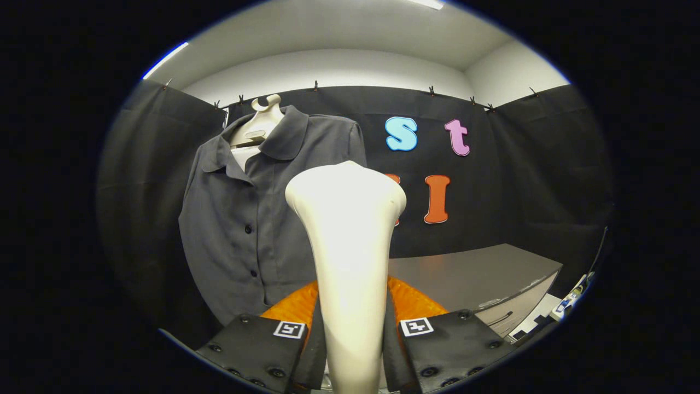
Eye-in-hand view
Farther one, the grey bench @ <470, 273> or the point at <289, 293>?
grey bench @ <470, 273>
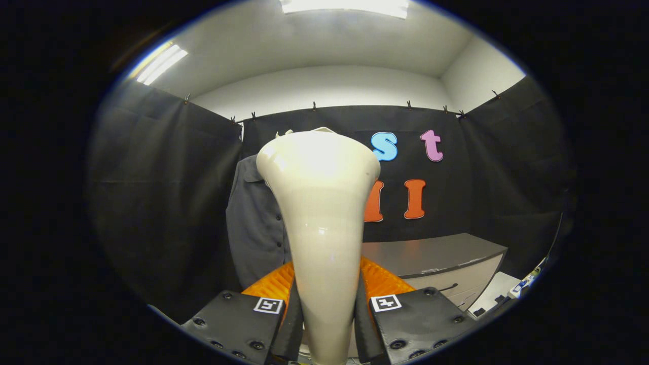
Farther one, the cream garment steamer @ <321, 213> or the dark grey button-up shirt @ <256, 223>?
dark grey button-up shirt
